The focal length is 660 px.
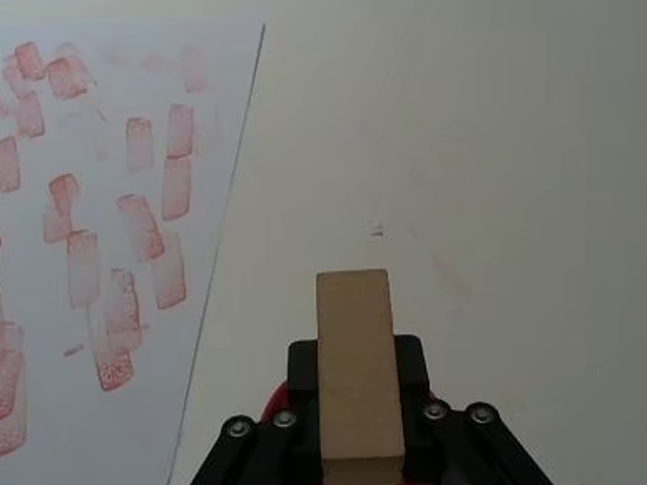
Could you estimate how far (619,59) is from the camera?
35.0cm

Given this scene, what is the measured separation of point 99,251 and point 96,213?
0.02 meters

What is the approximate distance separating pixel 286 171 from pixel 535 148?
0.12m

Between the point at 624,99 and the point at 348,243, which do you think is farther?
the point at 624,99

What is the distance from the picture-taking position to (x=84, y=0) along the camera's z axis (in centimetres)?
40.7

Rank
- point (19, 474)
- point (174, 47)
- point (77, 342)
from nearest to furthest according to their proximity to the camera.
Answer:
point (19, 474) → point (77, 342) → point (174, 47)

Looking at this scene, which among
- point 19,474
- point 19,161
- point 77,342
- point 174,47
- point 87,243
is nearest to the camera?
point 19,474

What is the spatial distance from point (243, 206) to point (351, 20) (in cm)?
14.8

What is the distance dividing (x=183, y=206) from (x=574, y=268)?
17.5 centimetres

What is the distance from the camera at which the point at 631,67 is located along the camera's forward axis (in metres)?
0.34

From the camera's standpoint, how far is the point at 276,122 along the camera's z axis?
1.089 ft

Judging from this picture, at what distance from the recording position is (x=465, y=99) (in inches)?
13.28

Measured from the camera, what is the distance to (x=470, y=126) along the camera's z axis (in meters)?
0.33

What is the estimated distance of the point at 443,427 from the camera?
146mm

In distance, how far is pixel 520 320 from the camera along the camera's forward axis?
266mm

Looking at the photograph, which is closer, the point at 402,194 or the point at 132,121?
the point at 402,194

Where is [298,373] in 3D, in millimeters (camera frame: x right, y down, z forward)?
(-6, 31, 160)

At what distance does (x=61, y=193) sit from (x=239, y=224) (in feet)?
0.29

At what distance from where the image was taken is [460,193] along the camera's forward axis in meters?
0.30

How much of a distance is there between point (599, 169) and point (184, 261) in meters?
0.20

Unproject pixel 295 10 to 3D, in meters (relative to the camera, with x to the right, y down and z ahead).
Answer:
(-0.017, -0.140, 0.388)

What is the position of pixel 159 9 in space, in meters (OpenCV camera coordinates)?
(-0.101, -0.144, 0.396)

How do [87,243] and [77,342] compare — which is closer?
[77,342]
